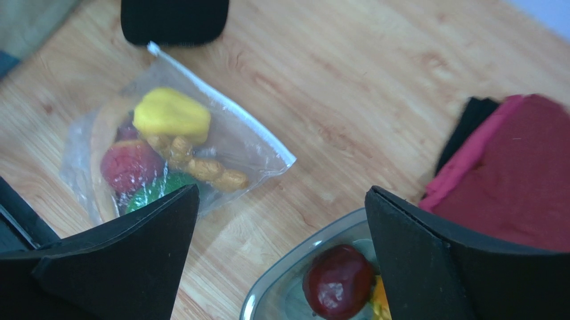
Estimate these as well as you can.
Am I to the right of the yellow pepper seen at (171, 114), meaning I should slide left? (yes/no)
Yes.
How far forward along the gripper's pointing direction does the yellow pepper seen at (171, 114) sit relative to the gripper's fingertips, in millimetres?
186
